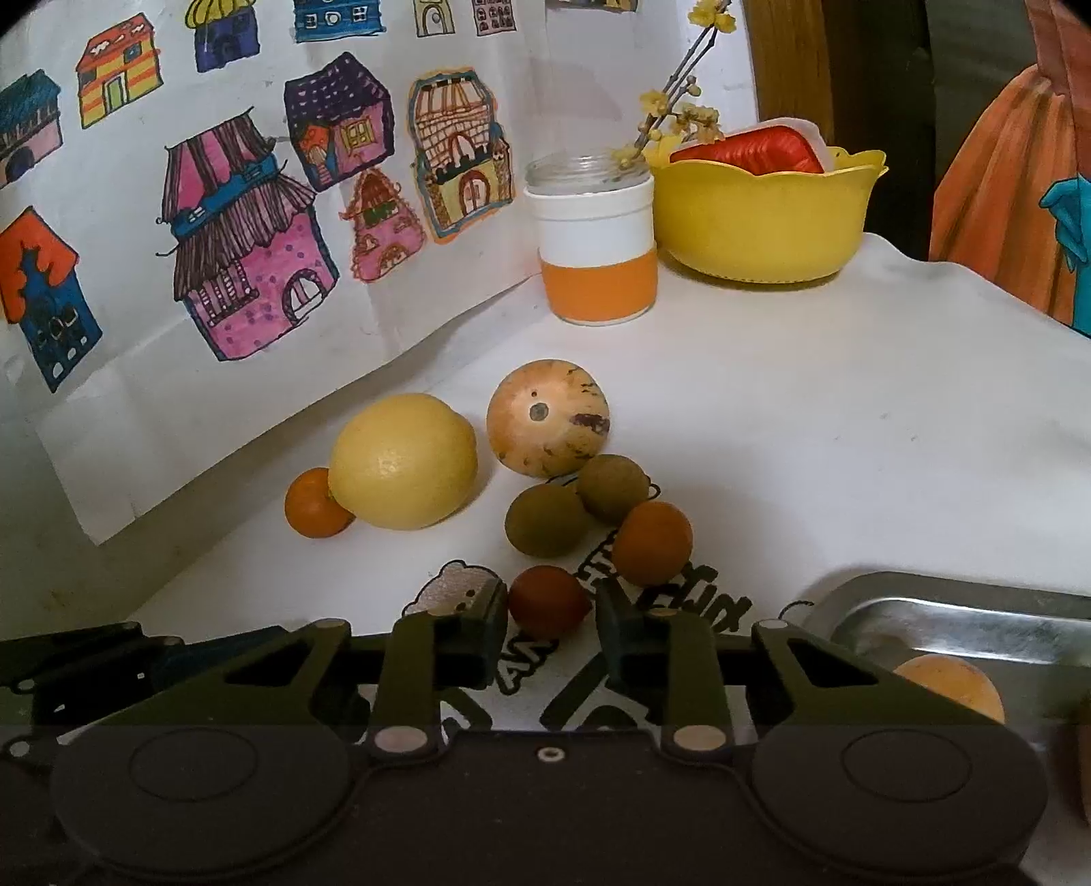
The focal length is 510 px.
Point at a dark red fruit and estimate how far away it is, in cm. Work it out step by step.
Pixel: (549, 602)
Opposite edges: (530, 568), (566, 637)
Apparent span = √((566 - 530)² + (637 - 568)²) = 78 px
Real span ≈ 2.5 cm
Depth = focal length × real span / apparent span = 510 × 2.5 / 78 = 16.3 cm
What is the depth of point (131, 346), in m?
0.168
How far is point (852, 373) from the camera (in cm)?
25.1
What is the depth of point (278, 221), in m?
0.195
